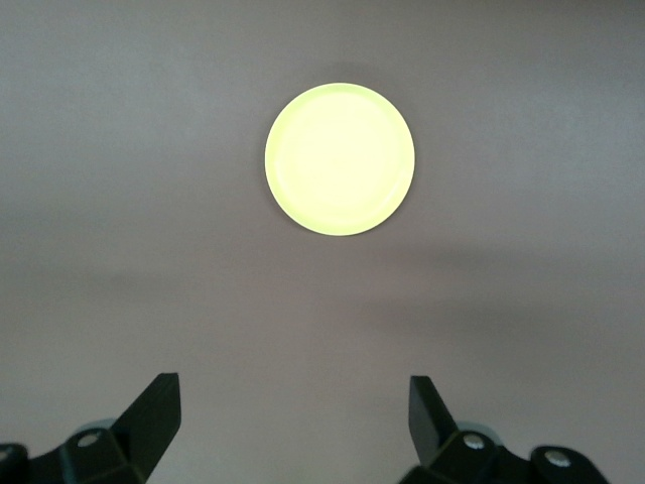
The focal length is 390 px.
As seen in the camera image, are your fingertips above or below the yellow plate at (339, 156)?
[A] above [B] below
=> [B] below
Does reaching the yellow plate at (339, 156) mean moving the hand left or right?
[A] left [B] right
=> [B] right
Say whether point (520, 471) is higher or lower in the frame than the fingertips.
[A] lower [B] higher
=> [A] lower
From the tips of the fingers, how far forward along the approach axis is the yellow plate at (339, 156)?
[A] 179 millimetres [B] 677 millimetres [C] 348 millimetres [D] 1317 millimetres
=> [C] 348 millimetres
